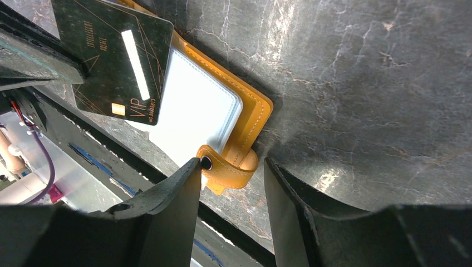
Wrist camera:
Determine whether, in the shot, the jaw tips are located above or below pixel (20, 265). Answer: above
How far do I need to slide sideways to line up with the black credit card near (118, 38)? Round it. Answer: 6 centimeters left
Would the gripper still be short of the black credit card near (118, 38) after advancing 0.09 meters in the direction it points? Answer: no
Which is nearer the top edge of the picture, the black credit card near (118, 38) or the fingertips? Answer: the black credit card near (118, 38)
